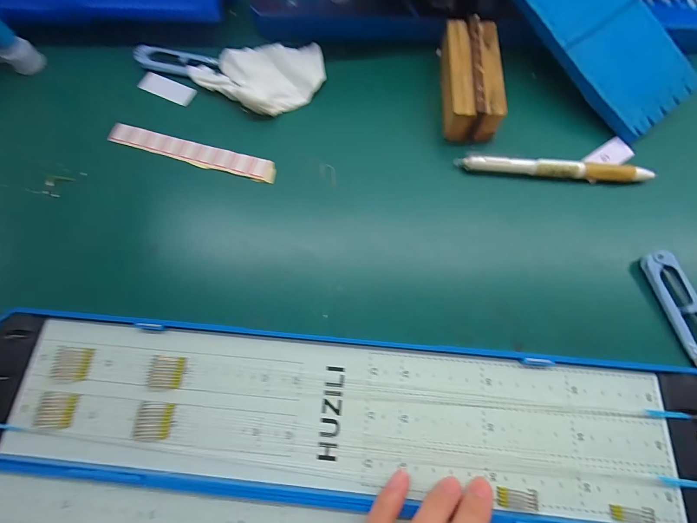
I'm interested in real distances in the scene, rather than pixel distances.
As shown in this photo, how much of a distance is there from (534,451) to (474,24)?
0.302 metres

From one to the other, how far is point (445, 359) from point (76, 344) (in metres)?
0.240

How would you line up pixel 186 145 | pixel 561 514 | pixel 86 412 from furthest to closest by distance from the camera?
1. pixel 186 145
2. pixel 86 412
3. pixel 561 514

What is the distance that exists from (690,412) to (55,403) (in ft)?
1.248

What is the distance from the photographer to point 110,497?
18.9 cm

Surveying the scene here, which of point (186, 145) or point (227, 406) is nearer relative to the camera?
point (227, 406)

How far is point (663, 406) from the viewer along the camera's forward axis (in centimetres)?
20.0

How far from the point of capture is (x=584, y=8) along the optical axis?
0.816ft

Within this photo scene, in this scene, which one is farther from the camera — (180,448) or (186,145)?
(186,145)

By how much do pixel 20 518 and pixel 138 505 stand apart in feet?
0.227

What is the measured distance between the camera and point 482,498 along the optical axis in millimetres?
178

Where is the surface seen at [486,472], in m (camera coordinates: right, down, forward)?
(0.079, 0.121, 0.192)

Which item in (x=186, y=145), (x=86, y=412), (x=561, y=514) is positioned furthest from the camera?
(x=186, y=145)

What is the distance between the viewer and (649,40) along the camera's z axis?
0.809 ft

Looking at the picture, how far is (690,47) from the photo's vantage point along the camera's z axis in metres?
0.296

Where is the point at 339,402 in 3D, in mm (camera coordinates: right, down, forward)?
(-5, 87, 206)

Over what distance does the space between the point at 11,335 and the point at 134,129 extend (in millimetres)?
170

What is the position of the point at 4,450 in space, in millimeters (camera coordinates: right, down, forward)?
(-206, 113, 200)

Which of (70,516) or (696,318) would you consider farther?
(696,318)

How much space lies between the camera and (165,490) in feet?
0.627

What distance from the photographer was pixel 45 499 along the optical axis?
192 mm

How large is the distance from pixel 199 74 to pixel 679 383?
403 mm

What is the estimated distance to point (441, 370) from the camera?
0.689 ft
